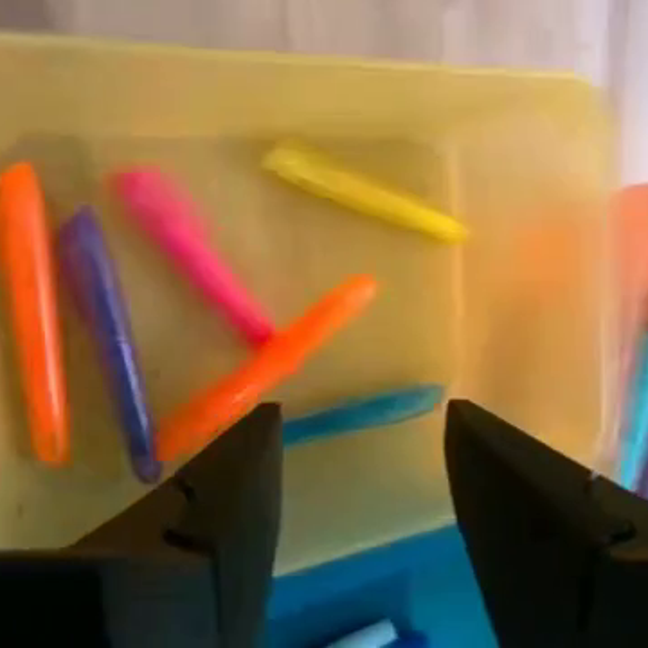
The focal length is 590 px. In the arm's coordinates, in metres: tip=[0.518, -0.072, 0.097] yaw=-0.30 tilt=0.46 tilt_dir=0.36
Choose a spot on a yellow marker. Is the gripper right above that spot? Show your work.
Yellow marker: at (294, 162)
Where the gripper would land: (231, 359)
Offset right in the picture ≈ 0.019 m
Offset up in the picture ≈ 0.066 m
Picture right, in the arm's axes = (cos(yaw), sin(yaw)) = (cos(-0.30), sin(-0.30)) = (0.955, -0.296)
Picture up, in the arm's axes = (-sin(yaw), cos(yaw)) = (0.296, 0.955)
Move = offset right × picture right + offset up × picture up = 0.019 × (0.955, -0.296) + 0.066 × (0.296, 0.955) = (0.038, 0.057) m
Target = tip + move = (0.518, -0.072) + (0.038, 0.057) = (0.556, -0.015) m
Length of the move = √(0.038² + 0.057²) = 0.069 m
Lined up (within 0.02 m)? 0.069 ≥ 0.02, so no
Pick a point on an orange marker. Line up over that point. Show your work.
Orange marker: at (225, 402)
Where the gripper would land: (231, 359)
Offset right in the picture ≈ -0.004 m
Offset up in the picture ≈ -0.013 m
Picture right, in the arm's axes = (cos(yaw), sin(yaw)) = (cos(-0.30), sin(-0.30)) = (0.955, -0.296)
Picture up, in the arm's axes = (-sin(yaw), cos(yaw)) = (0.296, 0.955)
Move = offset right × picture right + offset up × picture up = -0.004 × (0.955, -0.296) + (-0.013) × (0.296, 0.955) = (-0.008, -0.011) m
Target = tip + move = (0.518, -0.072) + (-0.008, -0.011) = (0.510, -0.083) m
Length of the move = √((-0.008)² + (-0.011)²) = 0.014 m
Lined up before moving (within 0.02 m)? 0.014 < 0.02, so yes
